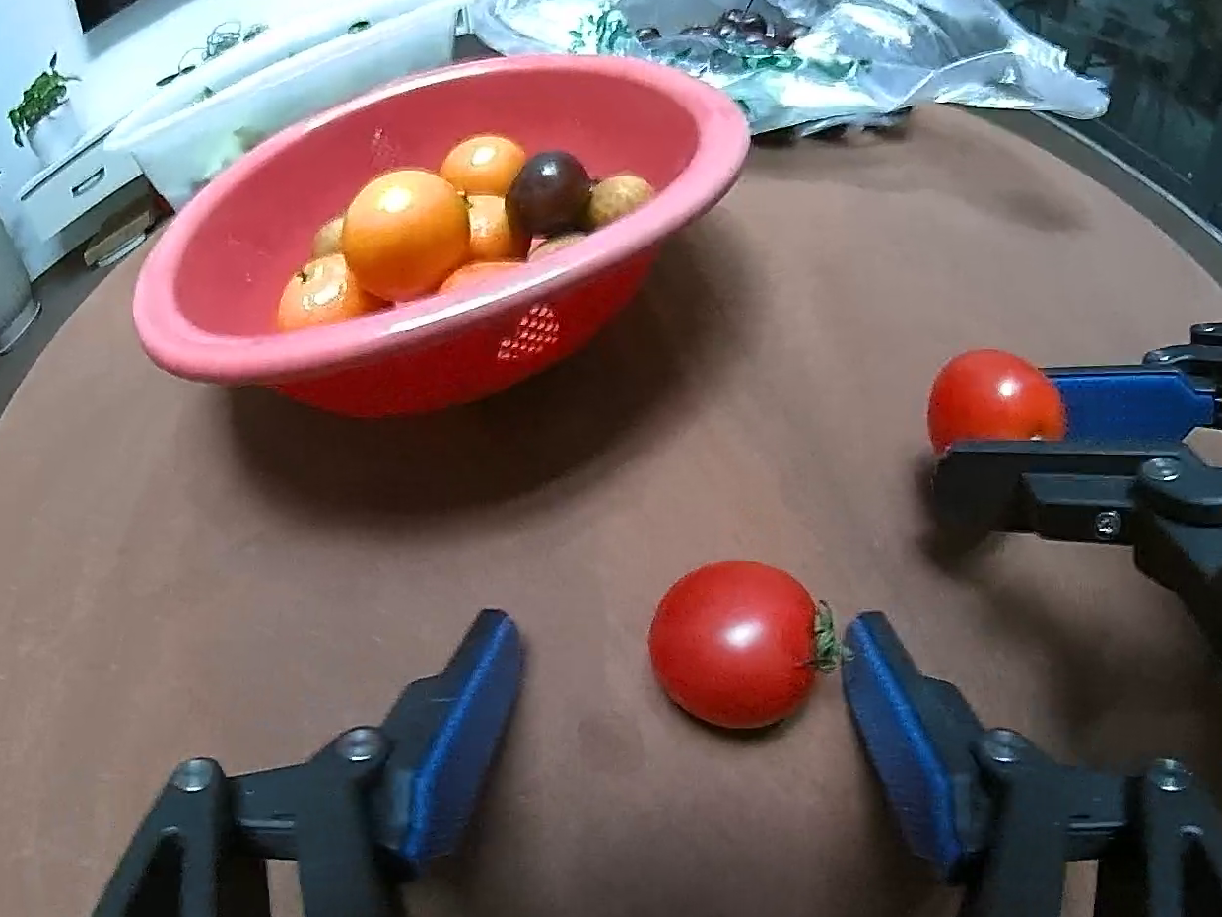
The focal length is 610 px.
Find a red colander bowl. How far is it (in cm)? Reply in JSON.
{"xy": [384, 379], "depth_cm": 13.7}
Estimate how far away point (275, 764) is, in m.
0.118
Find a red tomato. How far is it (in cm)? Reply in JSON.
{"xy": [734, 645], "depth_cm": 11.4}
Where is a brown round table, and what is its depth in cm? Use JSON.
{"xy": [848, 250], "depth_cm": 25.0}
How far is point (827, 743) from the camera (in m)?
0.131
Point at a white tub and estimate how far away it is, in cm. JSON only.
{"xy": [305, 73], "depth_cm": 19.4}
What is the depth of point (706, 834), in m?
0.118
